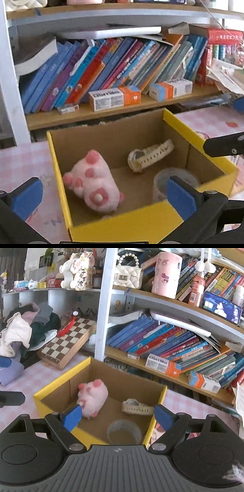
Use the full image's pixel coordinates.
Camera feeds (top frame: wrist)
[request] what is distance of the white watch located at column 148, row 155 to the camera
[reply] 40.6 centimeters, roughly.
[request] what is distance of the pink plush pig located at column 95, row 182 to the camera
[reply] 35.5 centimeters, roughly.
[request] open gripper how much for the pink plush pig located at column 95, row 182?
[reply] Probably around 6.5 centimeters.
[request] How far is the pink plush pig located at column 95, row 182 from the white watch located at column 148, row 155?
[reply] My estimate is 11.3 centimeters.
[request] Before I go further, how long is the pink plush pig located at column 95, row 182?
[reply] I make the pink plush pig located at column 95, row 182 about 10.1 centimeters.
